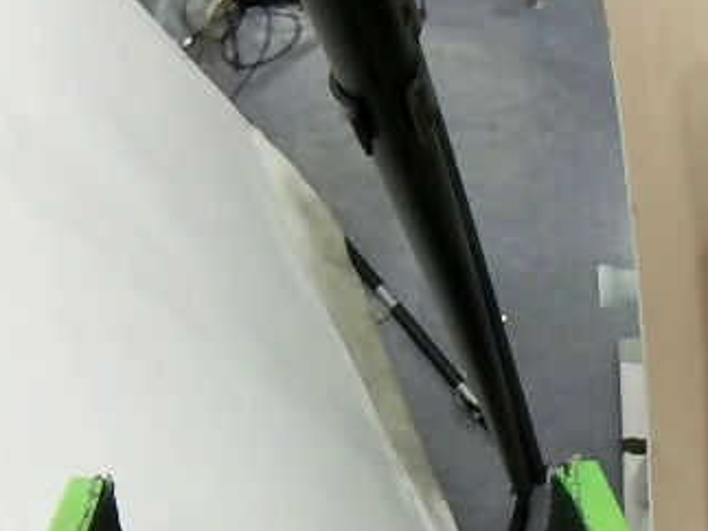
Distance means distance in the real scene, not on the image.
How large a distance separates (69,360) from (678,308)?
1.246 ft

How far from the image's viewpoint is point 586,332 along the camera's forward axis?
133.2 cm

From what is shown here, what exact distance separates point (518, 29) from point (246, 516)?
1.285 m

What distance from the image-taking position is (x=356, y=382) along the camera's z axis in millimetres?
1332

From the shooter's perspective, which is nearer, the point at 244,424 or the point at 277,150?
the point at 244,424

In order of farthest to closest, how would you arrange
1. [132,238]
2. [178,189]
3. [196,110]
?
[196,110]
[178,189]
[132,238]

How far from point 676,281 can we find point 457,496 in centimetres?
91.8

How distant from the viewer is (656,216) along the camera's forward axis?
18.07 inches

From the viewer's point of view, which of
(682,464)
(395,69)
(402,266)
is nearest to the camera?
(395,69)

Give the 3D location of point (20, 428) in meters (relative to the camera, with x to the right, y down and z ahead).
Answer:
(-0.184, 0.090, 0.407)

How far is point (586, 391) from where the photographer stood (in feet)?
4.246

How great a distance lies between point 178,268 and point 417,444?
651 mm

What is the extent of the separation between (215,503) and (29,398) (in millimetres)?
202

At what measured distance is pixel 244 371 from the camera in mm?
797

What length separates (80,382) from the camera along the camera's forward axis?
49.1 centimetres

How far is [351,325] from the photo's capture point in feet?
4.603

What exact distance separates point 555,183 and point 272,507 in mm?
966

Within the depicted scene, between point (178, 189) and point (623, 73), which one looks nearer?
point (623, 73)

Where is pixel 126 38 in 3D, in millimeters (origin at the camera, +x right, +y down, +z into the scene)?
(-321, -319, 1061)

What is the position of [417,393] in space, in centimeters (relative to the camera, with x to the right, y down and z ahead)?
(11.0, 22.2, 136.3)

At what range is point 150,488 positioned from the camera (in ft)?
1.650

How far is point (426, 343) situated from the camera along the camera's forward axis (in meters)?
1.378
